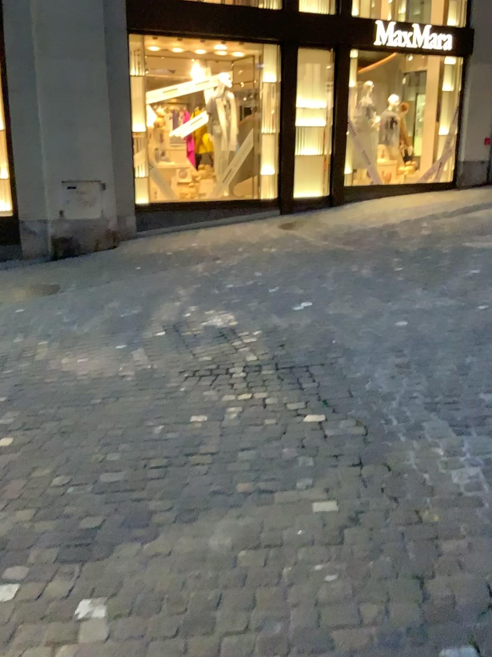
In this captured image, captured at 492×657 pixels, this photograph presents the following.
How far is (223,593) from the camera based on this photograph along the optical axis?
207 cm

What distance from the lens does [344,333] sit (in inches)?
193

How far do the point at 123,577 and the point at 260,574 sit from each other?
0.45m

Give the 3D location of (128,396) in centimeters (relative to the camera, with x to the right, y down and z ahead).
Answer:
(-70, 41, 401)

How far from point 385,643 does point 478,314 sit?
3606mm

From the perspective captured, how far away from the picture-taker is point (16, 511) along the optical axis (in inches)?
105

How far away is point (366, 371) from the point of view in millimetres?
4081

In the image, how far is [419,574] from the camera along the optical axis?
2.10 metres

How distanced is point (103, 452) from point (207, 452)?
51 centimetres

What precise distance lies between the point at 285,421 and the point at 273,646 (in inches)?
65.0

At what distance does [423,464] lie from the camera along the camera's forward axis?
9.24 feet

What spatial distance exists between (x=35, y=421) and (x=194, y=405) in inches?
34.9

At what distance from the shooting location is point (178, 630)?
191 centimetres

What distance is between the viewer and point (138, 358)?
188 inches

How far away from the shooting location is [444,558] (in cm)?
217

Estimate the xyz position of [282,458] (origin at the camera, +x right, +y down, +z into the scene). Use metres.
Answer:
(0.16, 0.58, 2.98)

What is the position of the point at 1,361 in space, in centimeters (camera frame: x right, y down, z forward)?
(-182, 25, 495)
